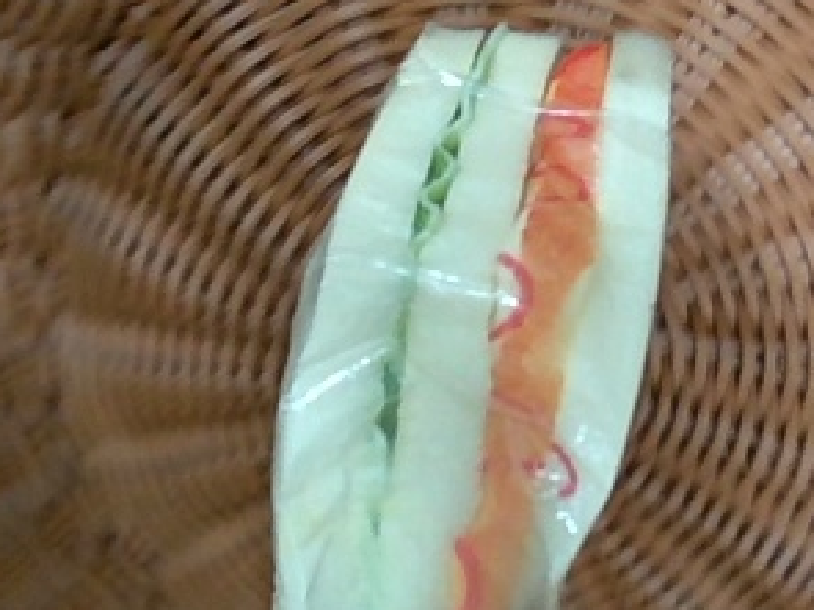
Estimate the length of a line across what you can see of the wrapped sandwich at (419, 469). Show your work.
Real size: about 4.5 cm
Opposite edges: (277, 441), (601, 506)
Size in the image = sqrt((601 - 277)^2 + (506 - 441)^2) = 330 px
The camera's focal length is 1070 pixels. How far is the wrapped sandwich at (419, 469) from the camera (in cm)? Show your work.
Distance from the camera = focal length * real size / size in the image = 1070 * 4.5 / 330 = 14.6 cm
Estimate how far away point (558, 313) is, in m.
0.15
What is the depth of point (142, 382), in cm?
25.5
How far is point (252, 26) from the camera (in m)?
0.23
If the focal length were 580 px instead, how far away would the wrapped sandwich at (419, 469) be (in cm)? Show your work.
Distance from the camera = focal length * real size / size in the image = 580 * 4.5 / 330 = 7.9 cm
